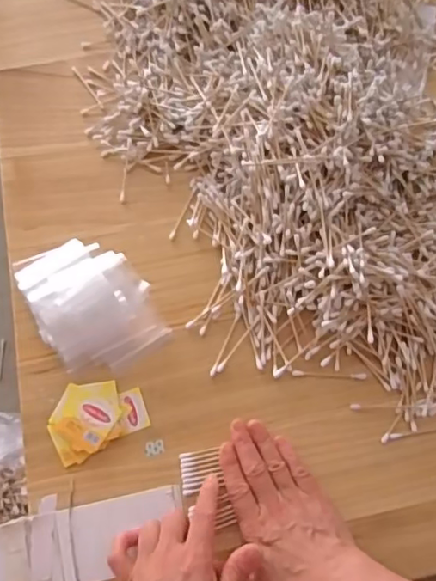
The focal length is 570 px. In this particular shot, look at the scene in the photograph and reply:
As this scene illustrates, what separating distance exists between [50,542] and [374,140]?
0.46 m

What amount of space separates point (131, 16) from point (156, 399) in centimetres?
44.3

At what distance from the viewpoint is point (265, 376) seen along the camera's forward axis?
0.52 meters

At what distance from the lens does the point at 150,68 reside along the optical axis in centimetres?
65.5

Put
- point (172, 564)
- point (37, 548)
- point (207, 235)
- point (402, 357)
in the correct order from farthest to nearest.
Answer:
point (207, 235), point (402, 357), point (37, 548), point (172, 564)

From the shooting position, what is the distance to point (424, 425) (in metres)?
0.49

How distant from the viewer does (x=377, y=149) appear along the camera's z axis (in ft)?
1.79

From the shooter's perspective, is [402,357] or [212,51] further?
[212,51]

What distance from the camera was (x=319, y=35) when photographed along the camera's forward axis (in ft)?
1.97

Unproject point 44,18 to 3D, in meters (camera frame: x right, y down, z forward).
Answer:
(-0.203, -0.321, 0.710)

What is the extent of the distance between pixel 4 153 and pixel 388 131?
0.39 meters

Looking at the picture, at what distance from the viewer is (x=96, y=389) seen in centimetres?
51.5

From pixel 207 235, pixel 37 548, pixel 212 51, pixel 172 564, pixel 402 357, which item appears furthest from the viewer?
pixel 212 51

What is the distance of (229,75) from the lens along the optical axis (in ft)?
2.01

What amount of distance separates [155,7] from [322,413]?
485mm

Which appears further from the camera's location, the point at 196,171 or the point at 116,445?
the point at 196,171

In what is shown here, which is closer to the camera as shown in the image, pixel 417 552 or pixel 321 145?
pixel 417 552

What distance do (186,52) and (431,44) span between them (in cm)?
28.6

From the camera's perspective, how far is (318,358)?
0.52 meters

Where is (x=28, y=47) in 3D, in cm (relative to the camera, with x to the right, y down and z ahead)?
(-21.6, -27.9, 69.0)

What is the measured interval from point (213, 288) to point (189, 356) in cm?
7.1

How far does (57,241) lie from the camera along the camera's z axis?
58.0 centimetres

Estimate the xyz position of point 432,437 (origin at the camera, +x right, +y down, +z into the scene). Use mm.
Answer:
(190, 129, 489)
